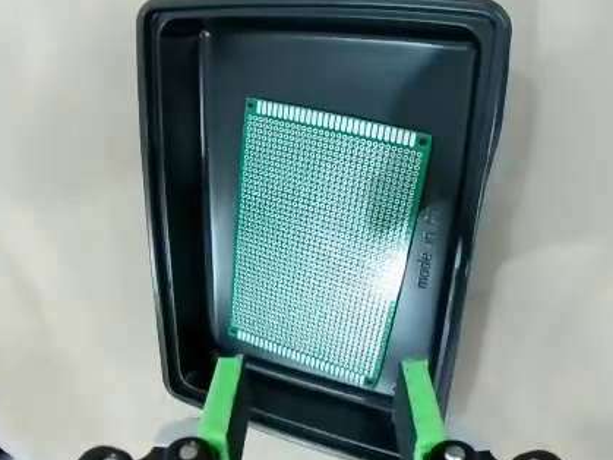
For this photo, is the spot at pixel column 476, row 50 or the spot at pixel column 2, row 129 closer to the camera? The spot at pixel column 476, row 50.
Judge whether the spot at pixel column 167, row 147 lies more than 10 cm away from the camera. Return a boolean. True
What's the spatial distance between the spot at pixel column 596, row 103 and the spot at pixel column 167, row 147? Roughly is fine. 17 cm.
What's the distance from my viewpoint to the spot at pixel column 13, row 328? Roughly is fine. 35 cm.
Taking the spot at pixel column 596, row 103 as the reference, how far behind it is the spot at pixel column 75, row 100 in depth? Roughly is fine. 9 cm.
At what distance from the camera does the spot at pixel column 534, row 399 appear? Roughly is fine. 21 cm.
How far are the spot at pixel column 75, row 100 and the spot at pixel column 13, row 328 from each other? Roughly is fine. 20 cm.
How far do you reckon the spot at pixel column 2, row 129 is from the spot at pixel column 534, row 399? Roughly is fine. 34 cm.
